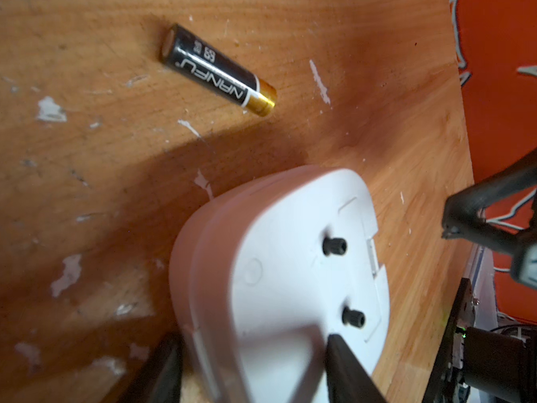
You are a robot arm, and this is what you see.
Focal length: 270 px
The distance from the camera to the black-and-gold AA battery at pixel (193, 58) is 9.4 cm.
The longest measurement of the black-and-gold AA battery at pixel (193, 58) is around 4.9 cm.
